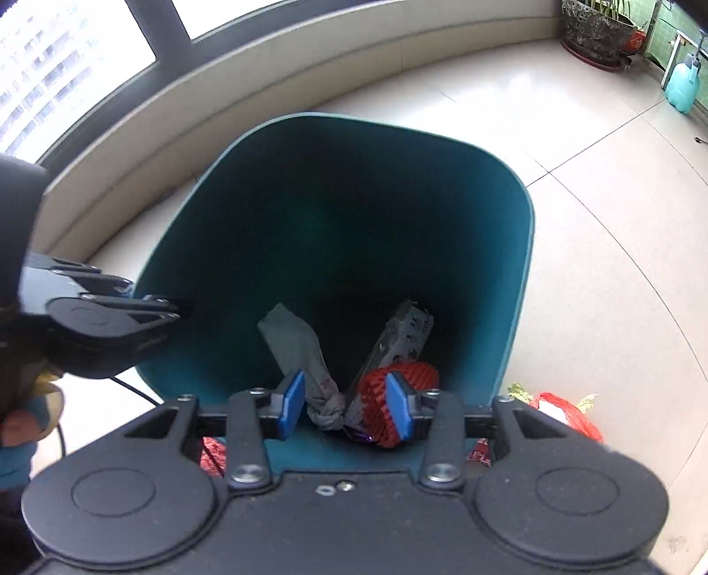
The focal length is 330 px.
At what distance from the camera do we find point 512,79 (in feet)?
2.11

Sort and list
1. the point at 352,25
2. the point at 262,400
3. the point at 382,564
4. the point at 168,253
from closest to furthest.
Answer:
the point at 382,564 < the point at 262,400 < the point at 168,253 < the point at 352,25

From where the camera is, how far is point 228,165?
0.756 feet

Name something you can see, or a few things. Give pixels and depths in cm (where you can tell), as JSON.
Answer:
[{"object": "wrapper", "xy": [405, 335], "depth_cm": 39.0}, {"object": "tissue", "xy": [305, 354]}, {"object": "bin", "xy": [508, 283]}]

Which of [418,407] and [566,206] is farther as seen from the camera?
[566,206]

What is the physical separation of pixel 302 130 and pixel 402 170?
8.6cm

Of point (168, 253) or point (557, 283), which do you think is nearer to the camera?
point (168, 253)

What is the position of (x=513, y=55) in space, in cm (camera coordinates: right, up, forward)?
(50.8, 73.3, 69.8)

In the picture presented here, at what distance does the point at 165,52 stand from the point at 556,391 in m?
0.90

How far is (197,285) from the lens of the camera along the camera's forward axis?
0.25m

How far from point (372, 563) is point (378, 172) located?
258 mm

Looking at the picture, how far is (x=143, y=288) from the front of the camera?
0.20 meters

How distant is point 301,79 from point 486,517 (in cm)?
79.4

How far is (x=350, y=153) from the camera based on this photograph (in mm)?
247

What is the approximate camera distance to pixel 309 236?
333mm

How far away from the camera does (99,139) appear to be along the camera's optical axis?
49.4cm

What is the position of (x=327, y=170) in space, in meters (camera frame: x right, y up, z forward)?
(-0.016, 0.110, 0.271)

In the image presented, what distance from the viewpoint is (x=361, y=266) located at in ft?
1.25
